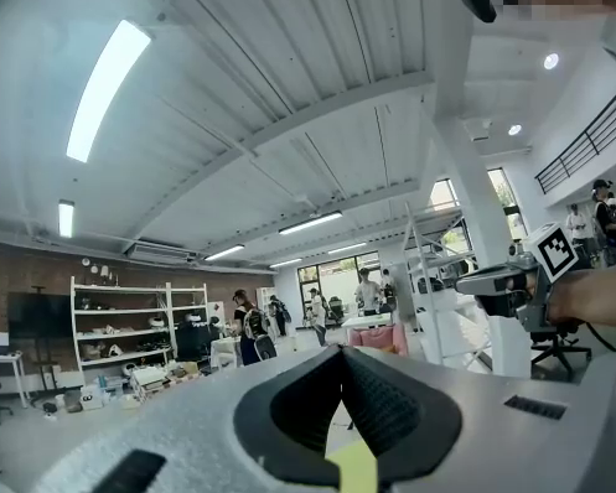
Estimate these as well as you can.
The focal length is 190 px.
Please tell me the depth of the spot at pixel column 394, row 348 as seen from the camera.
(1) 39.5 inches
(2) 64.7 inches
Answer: 2
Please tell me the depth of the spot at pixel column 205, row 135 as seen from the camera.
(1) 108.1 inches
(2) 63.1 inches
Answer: 2
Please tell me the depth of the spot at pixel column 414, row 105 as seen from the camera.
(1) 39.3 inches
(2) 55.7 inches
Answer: 2
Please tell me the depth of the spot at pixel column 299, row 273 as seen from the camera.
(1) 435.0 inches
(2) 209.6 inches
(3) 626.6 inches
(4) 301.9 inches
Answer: 2
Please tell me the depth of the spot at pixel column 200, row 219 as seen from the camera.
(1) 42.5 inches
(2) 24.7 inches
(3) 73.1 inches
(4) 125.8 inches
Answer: 4
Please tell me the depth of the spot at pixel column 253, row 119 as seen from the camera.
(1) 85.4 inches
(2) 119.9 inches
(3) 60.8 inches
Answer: 3
